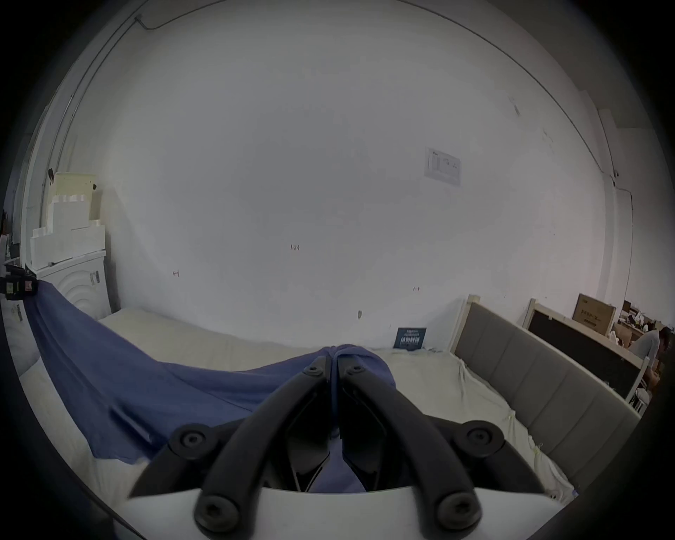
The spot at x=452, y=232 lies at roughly 91.6 cm from the camera.
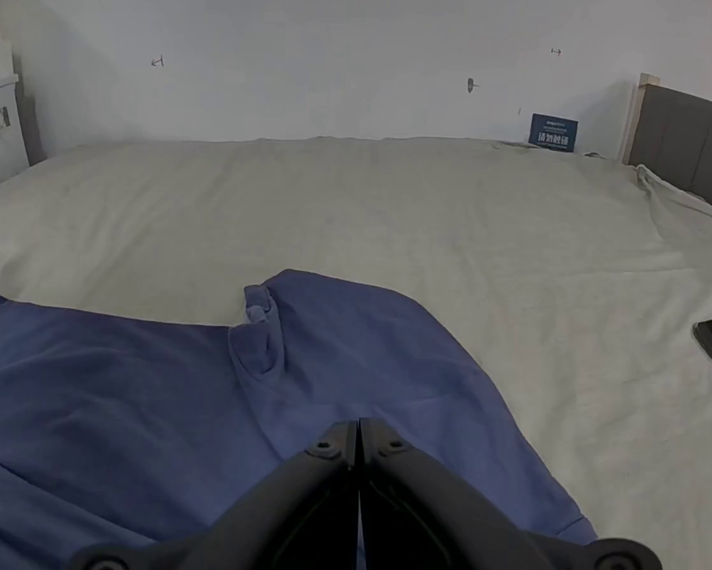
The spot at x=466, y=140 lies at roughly 96.2 cm from the camera.
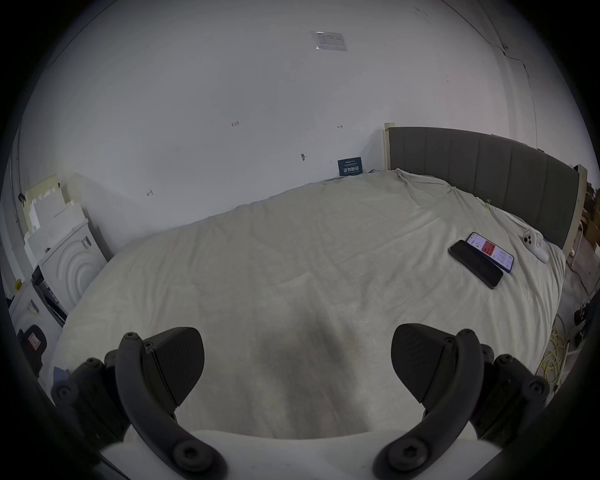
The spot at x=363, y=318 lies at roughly 27.3 cm from the camera.
